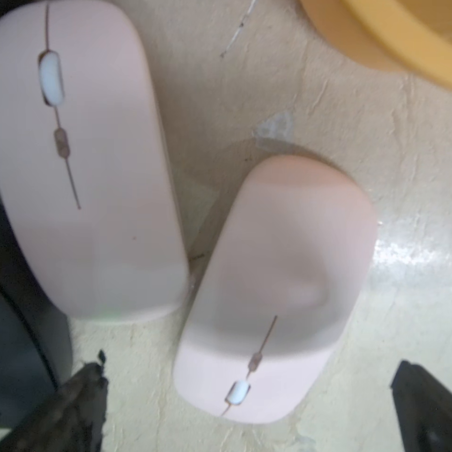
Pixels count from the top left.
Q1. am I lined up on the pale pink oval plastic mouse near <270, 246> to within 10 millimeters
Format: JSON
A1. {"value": false}

